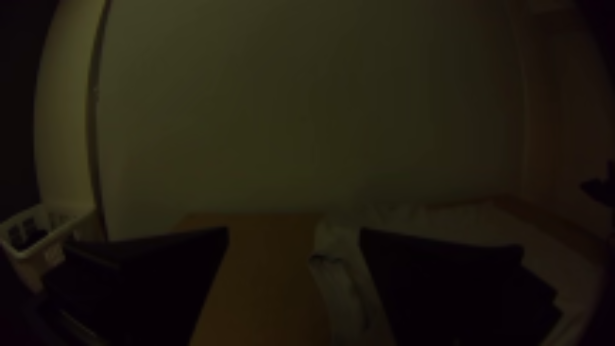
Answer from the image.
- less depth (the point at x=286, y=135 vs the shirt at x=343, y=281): shirt at x=343, y=281
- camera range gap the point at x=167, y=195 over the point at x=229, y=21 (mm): 86
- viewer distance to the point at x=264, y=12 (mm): 495
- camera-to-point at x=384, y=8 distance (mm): 500
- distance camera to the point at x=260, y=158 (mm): 578
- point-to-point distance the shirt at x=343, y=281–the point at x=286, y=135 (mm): 395
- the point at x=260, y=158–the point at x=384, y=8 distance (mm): 611
